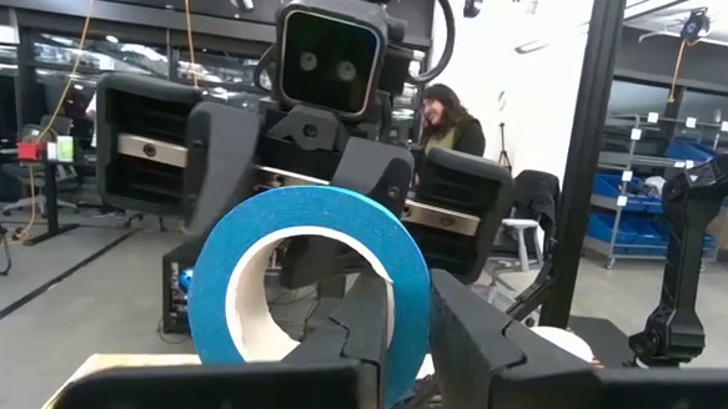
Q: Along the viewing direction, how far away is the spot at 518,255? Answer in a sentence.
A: The distance from the camera to the spot at 518,255 is 9.3 feet.
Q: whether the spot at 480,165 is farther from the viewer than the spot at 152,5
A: no
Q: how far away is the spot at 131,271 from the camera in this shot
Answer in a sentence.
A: As far as I can tell, the spot at 131,271 is 10.9 feet from the camera.
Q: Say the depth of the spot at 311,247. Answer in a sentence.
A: The spot at 311,247 appears at a camera distance of 0.4 feet.
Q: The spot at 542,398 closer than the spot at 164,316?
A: yes
